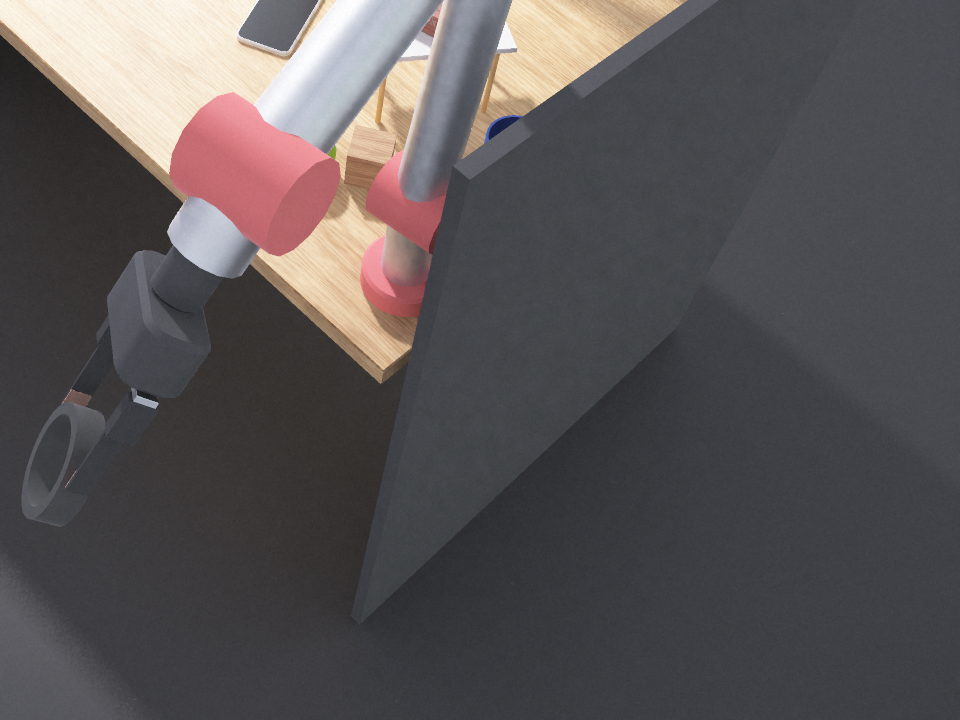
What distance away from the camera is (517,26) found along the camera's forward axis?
1677 millimetres

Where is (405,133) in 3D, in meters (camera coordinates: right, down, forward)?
(-0.098, -0.299, 1.531)

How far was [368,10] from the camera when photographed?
2.740 feet

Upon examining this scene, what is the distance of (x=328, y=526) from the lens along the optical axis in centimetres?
200.4

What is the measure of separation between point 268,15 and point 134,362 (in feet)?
2.98

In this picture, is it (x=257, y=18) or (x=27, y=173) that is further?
(x=27, y=173)

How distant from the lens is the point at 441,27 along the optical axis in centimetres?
108.4

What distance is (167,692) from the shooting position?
1812 millimetres

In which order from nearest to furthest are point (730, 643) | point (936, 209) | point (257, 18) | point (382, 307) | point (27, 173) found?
point (382, 307), point (257, 18), point (730, 643), point (27, 173), point (936, 209)

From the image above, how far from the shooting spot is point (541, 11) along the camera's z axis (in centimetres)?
170.3

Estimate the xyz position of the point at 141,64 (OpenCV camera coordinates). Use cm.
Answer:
(-44.3, -38.7, 151.6)

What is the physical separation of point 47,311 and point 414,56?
1.04m

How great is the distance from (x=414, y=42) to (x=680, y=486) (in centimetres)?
106.4

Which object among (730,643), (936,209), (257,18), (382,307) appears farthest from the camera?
(936,209)

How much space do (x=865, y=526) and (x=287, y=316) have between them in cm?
116.7

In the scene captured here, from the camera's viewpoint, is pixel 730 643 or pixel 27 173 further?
pixel 27 173

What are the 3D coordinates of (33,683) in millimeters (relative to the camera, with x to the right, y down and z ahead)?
(-688, 499, 1785)

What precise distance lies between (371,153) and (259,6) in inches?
13.07

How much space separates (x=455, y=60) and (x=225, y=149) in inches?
14.73

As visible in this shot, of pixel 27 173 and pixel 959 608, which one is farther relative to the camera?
pixel 27 173

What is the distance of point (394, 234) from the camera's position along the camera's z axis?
1.29m

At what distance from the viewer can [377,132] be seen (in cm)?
145.2

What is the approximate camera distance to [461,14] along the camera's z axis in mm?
1057
